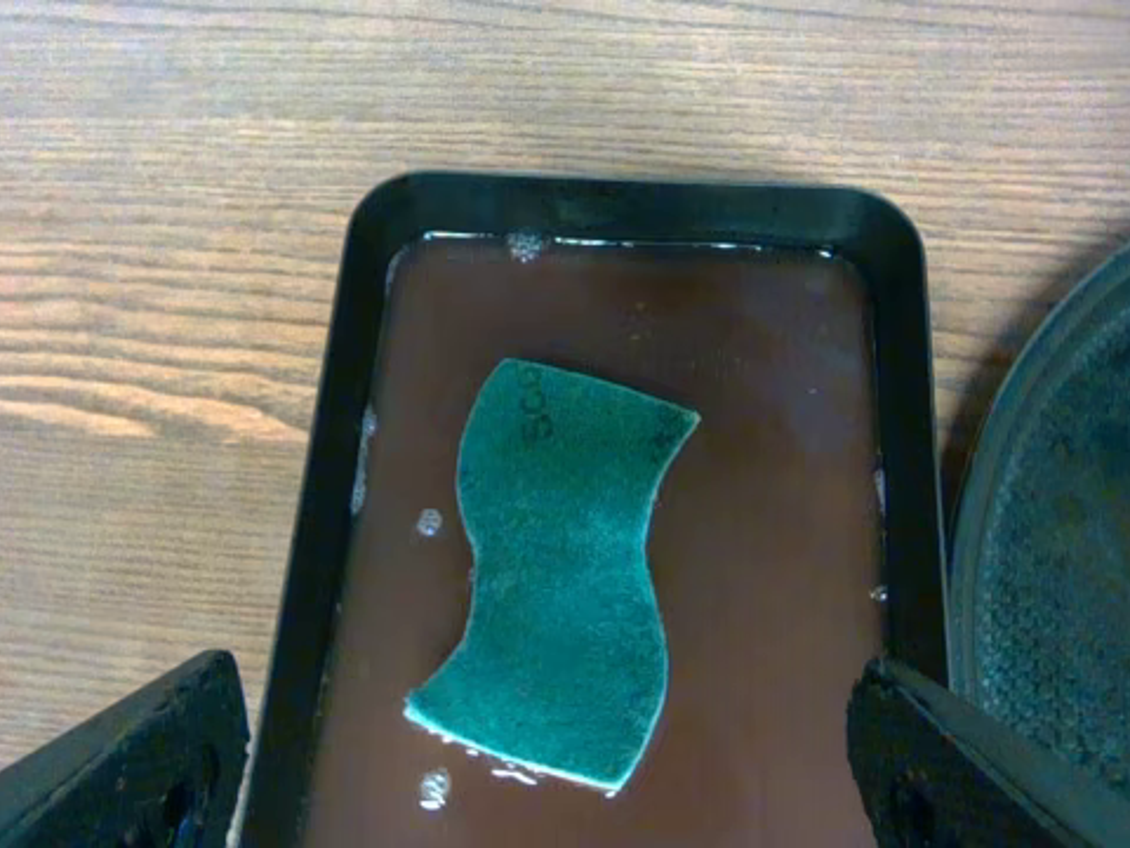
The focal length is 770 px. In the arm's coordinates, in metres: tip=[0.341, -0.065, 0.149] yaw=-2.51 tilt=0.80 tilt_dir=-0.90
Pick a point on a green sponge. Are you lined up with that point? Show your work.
Green sponge: pixel (544, 693)
Spot straight below the gripper: (561, 695)
Error right in the picture ~ -0.004 m
Error up in the picture ~ 0.001 m
Picture right, in the arm's axes = (cos(yaw), sin(yaw)) = (cos(-2.51), sin(-2.51)) = (-0.807, -0.590)
Picture up, in the arm's axes = (-sin(yaw), cos(yaw)) = (0.590, -0.807)
Move = error right * picture right + error up * picture up = -0.004 * (-0.807, -0.590) + 0.001 * (0.590, -0.807) = (0.004, 0.002) m
Target = tip + move = (0.341, -0.065) + (0.004, 0.002) = (0.345, -0.063) m
Distance to move = sqrt(0.004**2 + 0.002**2) = 0.004 m
Lined up (within 0.02 m)? 0.004 < 0.02, so yes
